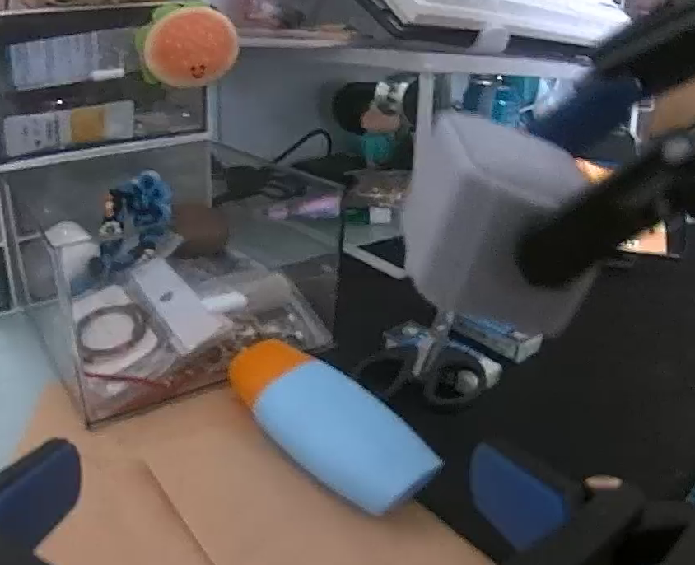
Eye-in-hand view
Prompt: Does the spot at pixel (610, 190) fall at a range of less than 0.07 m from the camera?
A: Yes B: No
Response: B

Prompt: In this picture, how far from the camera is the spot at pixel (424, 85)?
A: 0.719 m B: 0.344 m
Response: B

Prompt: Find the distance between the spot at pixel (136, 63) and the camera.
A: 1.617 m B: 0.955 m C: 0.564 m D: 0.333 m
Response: D

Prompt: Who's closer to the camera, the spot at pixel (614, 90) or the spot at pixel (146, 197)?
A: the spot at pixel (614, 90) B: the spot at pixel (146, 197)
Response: A

